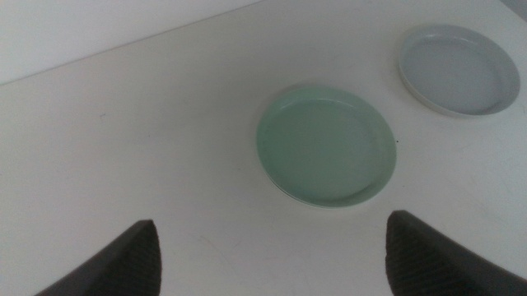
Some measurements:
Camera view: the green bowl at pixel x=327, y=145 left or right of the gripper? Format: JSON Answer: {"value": "right"}
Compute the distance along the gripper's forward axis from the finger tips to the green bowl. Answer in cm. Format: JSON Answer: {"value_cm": 38.5}
